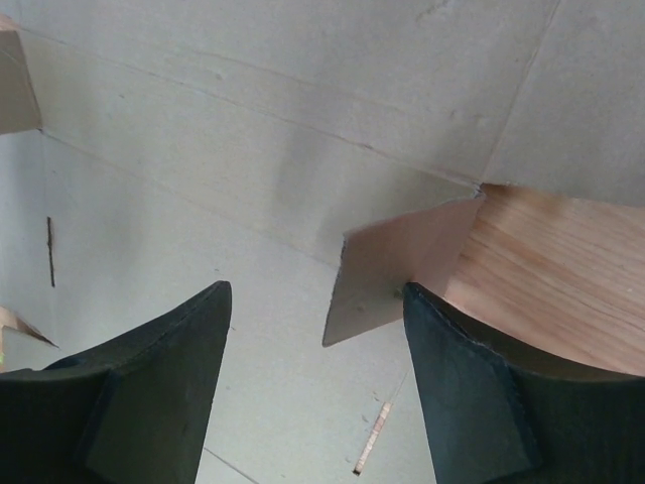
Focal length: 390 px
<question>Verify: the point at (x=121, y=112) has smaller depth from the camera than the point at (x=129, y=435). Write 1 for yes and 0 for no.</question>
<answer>0</answer>
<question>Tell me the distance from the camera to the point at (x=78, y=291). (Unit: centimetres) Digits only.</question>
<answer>28.5</answer>
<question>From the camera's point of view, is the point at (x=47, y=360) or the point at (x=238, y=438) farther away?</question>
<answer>point at (x=47, y=360)</answer>
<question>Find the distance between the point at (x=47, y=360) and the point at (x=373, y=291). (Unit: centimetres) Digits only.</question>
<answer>33.5</answer>
